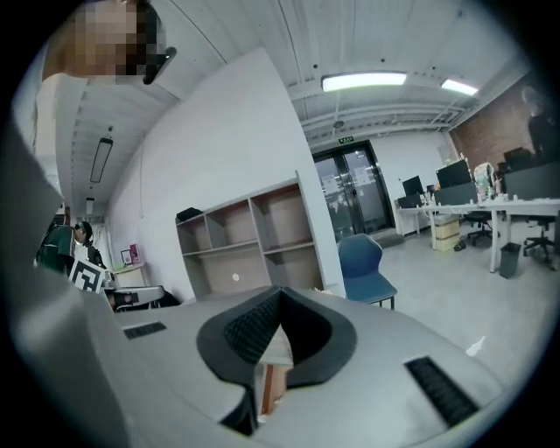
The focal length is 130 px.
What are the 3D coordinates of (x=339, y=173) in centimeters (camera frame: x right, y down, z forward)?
(152.3, -121.5, 317.4)

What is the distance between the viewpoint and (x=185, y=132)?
2.988 ft

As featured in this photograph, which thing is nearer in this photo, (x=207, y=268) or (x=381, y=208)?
(x=207, y=268)

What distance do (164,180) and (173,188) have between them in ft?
0.74

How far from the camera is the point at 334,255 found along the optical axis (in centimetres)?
64.5

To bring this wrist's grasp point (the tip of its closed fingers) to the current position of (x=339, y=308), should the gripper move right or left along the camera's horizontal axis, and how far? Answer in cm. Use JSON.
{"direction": "right", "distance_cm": 4.2}

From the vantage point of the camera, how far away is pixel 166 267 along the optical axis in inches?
40.88

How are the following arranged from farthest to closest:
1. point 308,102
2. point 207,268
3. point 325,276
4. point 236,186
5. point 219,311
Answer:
point 308,102
point 207,268
point 236,186
point 325,276
point 219,311

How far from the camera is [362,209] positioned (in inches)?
120.82

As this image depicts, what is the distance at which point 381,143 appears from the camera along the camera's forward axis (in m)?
2.67

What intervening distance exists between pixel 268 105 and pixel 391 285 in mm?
1622

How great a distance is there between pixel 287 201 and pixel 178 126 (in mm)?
1381

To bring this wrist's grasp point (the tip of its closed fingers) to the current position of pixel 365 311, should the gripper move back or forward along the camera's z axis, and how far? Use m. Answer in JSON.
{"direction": "back", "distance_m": 0.046}

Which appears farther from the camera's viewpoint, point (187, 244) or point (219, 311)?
point (187, 244)

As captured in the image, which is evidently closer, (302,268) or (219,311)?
(219,311)

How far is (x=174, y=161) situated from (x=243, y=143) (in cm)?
76.7

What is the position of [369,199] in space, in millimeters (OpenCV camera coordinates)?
(2273, -518, 3008)

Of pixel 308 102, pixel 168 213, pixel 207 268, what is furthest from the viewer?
pixel 308 102

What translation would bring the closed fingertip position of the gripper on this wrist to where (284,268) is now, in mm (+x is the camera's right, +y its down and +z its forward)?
(24, 225, 621)

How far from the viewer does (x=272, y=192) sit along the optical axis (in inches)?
24.87

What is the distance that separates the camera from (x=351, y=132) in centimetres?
263.9

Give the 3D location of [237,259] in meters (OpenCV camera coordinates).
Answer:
(-0.287, 0.256, 0.804)

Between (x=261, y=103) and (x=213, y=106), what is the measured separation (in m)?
0.48

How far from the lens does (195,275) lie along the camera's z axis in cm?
81.9

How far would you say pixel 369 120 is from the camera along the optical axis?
227.5cm

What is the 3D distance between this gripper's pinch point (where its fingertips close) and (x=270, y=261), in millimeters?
595

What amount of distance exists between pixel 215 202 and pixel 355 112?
2.78 m
